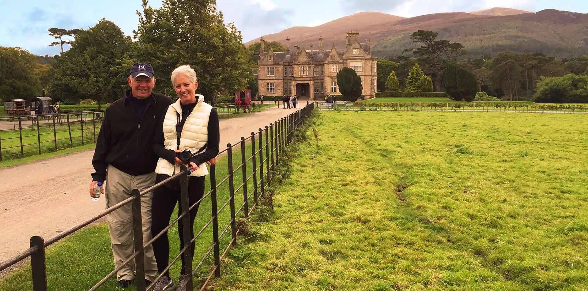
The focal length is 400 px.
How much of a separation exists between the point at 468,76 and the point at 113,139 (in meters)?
47.5

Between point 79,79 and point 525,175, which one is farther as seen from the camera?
point 79,79

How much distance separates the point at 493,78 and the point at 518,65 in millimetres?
4088

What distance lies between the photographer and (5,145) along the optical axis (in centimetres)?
1598

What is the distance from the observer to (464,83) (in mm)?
45562

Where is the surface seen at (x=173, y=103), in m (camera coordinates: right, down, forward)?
(-1.11, -0.39, 3.69)

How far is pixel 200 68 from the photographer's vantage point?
89.1 feet

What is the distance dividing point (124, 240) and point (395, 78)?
208 ft

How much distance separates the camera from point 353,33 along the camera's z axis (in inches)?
2584

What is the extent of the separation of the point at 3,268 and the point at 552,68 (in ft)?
275

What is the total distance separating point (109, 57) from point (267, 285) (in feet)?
138

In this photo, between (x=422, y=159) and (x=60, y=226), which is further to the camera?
(x=422, y=159)

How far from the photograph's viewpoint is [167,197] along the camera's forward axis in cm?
365

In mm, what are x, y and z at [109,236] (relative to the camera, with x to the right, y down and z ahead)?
(-2522, 1249, 5453)

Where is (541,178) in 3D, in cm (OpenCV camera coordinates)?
(578, 76, 928)

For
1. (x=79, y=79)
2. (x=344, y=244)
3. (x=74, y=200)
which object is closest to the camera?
(x=344, y=244)

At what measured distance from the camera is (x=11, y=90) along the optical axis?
160 ft

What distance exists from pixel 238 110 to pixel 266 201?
1104 inches

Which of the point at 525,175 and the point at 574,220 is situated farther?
the point at 525,175

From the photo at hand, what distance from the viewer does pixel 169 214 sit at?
373cm

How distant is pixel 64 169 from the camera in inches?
415

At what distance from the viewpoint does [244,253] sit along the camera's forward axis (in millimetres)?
4977

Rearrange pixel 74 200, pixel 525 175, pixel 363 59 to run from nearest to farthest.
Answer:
1. pixel 74 200
2. pixel 525 175
3. pixel 363 59
